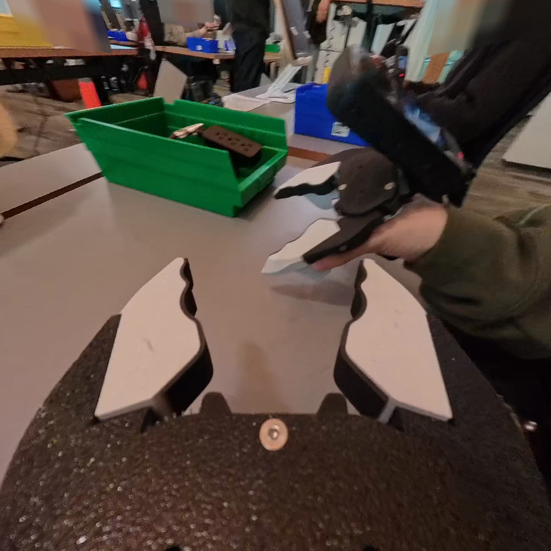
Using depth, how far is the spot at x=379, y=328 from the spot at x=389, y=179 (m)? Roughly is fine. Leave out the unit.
0.15
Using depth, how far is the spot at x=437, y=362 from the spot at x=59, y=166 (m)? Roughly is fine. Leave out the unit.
0.65
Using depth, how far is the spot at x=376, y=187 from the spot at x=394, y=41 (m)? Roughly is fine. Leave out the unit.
2.90
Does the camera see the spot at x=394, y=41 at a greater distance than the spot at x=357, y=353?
yes
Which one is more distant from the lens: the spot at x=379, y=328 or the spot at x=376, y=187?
spot at x=376, y=187
